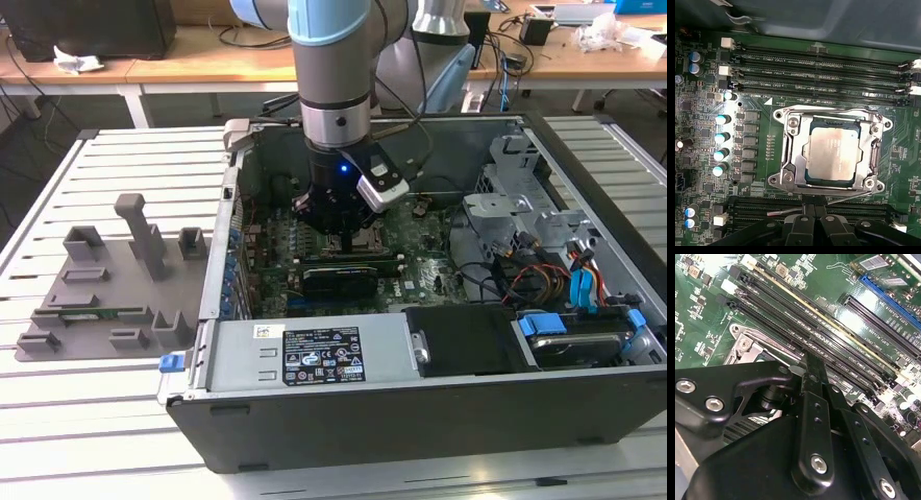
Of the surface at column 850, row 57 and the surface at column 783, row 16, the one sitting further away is the surface at column 850, row 57.
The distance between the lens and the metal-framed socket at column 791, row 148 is 170 mm.
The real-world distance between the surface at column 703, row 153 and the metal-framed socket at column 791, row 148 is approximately 74 mm.
